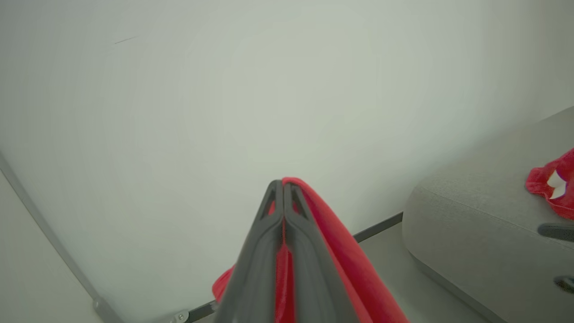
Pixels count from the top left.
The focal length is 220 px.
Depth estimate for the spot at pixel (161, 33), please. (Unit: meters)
approx. 0.519 meters

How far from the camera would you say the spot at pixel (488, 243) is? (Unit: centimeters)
approx. 45.6 centimeters

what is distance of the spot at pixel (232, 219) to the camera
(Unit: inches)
approx. 28.7 inches

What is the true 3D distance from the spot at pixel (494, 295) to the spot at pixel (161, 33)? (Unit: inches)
approx. 39.6 inches

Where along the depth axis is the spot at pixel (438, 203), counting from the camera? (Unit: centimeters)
approx. 56.8 centimeters

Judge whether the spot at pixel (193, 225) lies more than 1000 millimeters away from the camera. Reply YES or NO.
NO

